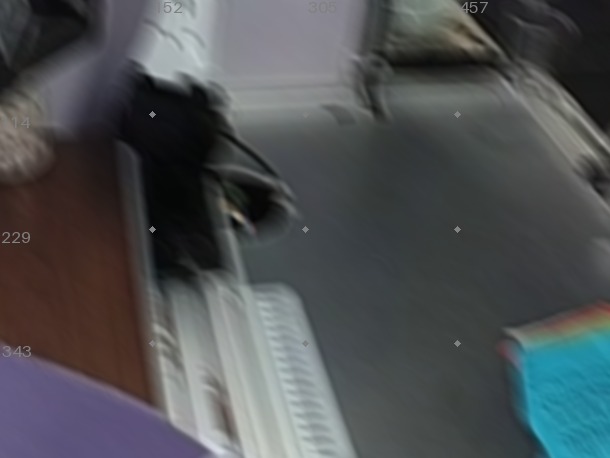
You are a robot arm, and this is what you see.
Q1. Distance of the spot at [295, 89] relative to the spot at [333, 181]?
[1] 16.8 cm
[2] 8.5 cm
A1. 1

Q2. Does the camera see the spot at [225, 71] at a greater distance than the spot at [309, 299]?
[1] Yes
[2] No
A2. 1

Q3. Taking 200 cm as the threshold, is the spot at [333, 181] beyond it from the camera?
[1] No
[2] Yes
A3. 1

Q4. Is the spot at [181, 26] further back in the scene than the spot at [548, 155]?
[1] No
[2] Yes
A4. 1

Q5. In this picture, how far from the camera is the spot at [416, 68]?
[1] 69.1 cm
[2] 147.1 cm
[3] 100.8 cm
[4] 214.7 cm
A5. 3

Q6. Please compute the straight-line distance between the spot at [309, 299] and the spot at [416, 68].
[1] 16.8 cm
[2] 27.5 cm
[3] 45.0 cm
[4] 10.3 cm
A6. 3

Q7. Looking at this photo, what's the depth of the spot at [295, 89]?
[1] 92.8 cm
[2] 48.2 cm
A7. 1

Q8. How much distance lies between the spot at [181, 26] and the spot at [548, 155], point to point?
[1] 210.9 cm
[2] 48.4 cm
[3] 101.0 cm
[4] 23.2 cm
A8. 2

